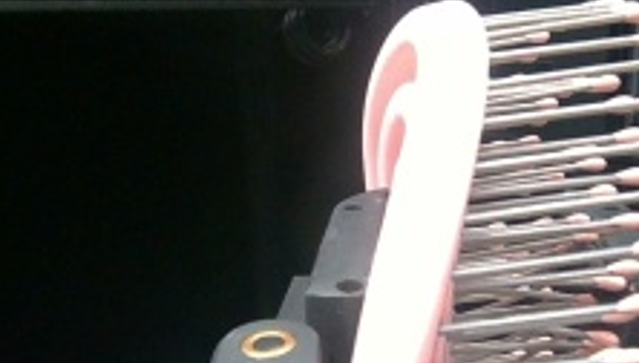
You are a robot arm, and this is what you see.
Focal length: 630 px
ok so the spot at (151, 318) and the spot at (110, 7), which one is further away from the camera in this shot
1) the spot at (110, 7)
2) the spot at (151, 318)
2) the spot at (151, 318)
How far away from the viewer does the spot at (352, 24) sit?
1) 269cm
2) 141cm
2) 141cm
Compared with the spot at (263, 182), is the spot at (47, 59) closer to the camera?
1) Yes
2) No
1) Yes
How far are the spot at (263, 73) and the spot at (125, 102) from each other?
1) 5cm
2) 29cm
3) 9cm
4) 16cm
2) 29cm
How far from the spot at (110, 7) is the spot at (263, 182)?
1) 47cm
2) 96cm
1) 47cm
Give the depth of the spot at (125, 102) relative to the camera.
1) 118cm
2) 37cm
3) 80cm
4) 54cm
1) 118cm
